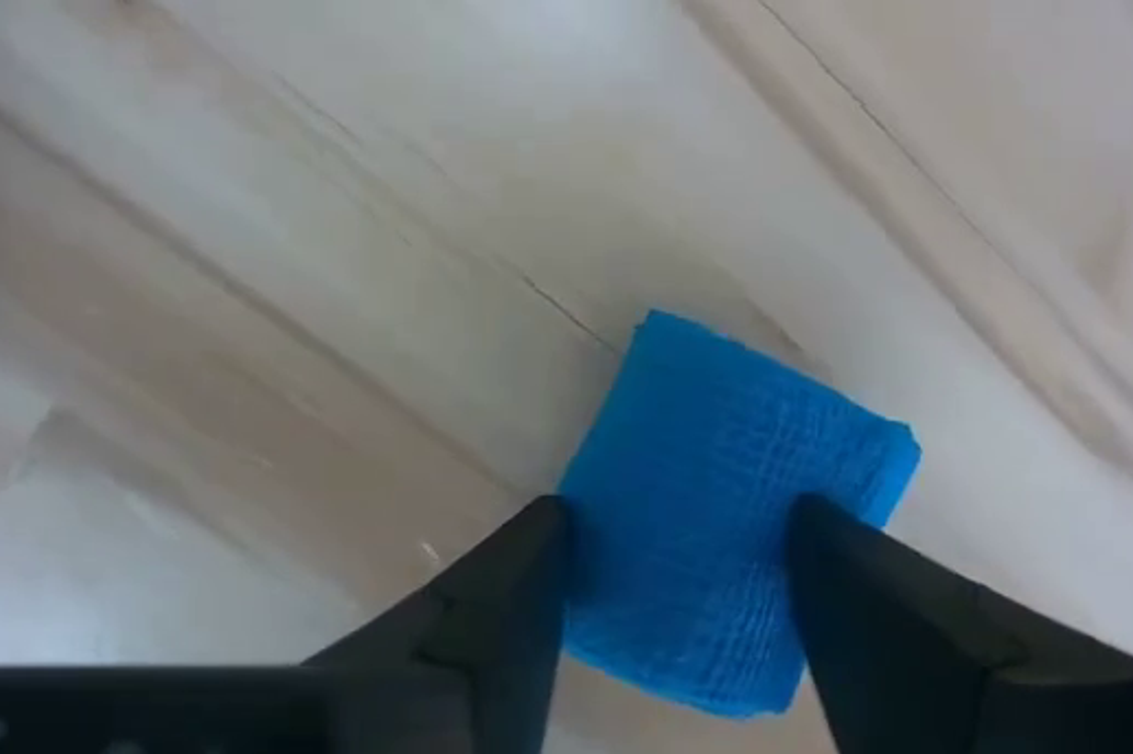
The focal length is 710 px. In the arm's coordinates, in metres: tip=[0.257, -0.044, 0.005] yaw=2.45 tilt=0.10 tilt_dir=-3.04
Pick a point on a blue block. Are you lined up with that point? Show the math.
Blue block: at (748, 494)
Going straight down, the gripper lands at: (675, 519)
Offset right in the image ≈ 0.009 m
Offset up in the image ≈ 0.008 m
Image right, in the arm's axes = (cos(yaw), sin(yaw)) = (cos(2.45), sin(2.45)) = (-0.770, 0.638)
Image up, in the arm's axes = (-sin(yaw), cos(yaw)) = (-0.638, -0.770)
Move = offset right × image right + offset up × image up = 0.009 × (-0.770, 0.638) + 0.008 × (-0.638, -0.770) = (-0.012, 0.000) m
New position = tip + move = (0.257, -0.044) + (-0.012, 0.000) = (0.245, -0.044) m
Distance to move = √((-0.012)² + 0.000²) = 0.012 m
Lined up (within 0.02 m)? 0.012 < 0.02, so yes
